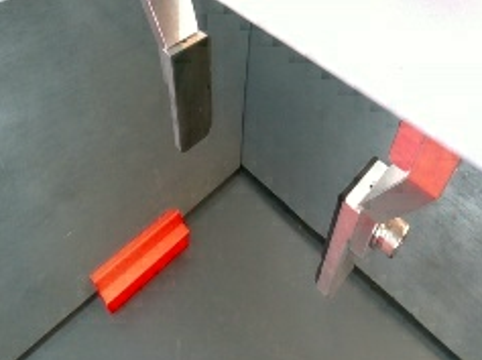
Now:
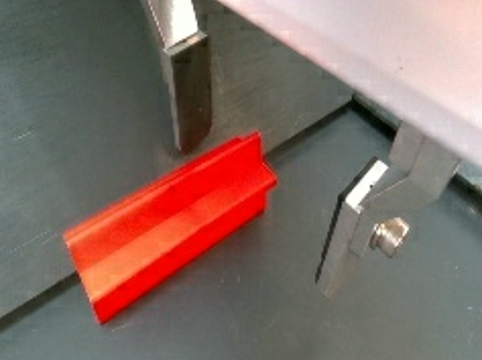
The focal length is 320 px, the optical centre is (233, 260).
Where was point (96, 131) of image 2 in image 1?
[100, 224]
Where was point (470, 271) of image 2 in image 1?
[291, 261]
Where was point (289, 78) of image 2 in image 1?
[199, 168]
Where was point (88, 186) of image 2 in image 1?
[98, 250]
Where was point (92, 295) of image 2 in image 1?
[108, 301]
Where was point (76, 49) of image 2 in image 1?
[87, 190]
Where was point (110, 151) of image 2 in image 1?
[107, 232]
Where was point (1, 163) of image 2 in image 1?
[60, 249]
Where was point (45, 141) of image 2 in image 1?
[78, 235]
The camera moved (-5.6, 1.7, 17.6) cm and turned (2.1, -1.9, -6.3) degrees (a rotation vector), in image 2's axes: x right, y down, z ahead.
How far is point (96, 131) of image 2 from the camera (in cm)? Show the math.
Same point in image 1: (100, 224)
Lens distortion: small, but non-square pixels can throw off triangulation
Depth by eye ≈ 15.1 cm
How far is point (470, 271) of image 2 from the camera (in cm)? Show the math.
Same point in image 1: (291, 261)
Lens distortion: small
Without the rotation = (291, 261) rotated by (-2.1, 1.9, 6.3) degrees = (301, 280)
Disparity in x = 301 - 470 = -169 px
Pixels from centre = 301 - 233 = 68 px
Depth = (focal length * move right - pixels from centre * move ahead) / disparity = (320 * (-5.6) - 68 * 17.6) / (-169) = (-1792 - 1196.8) / (-169) = -2988.8 / (-169) = 17.7 cm
